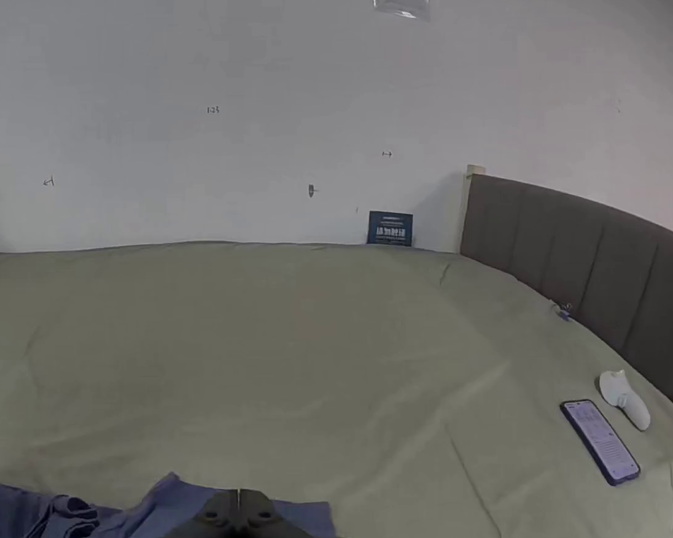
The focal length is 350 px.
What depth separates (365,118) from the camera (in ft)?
3.977

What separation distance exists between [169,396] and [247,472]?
0.151 metres

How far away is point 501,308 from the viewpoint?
770 mm

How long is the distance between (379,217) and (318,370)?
0.940 meters

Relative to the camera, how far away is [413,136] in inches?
49.93

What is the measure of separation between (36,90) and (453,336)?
153.5cm

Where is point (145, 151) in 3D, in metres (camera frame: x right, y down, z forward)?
(-0.630, -0.443, 1.062)

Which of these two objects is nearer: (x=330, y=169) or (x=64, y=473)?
(x=64, y=473)

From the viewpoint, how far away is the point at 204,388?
0.398 meters

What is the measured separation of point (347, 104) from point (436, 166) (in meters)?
0.403

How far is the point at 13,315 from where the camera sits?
494mm

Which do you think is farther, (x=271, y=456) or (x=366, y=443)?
(x=366, y=443)

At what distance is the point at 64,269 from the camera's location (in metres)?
0.788

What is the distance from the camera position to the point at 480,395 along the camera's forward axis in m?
0.464

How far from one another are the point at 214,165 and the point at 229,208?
164 mm

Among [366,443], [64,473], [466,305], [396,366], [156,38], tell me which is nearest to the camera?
[64,473]

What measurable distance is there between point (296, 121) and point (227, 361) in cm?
95.5

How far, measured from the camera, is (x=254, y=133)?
45.04 inches

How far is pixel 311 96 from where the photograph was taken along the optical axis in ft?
3.773

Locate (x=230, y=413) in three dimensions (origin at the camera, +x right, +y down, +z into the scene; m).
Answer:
(-0.118, 0.165, 0.363)

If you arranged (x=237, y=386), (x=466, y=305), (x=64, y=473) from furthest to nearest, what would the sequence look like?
(x=466, y=305) > (x=237, y=386) > (x=64, y=473)

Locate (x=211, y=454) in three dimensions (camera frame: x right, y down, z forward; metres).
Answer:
(-0.120, 0.186, 0.299)

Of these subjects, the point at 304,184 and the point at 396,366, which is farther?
the point at 304,184
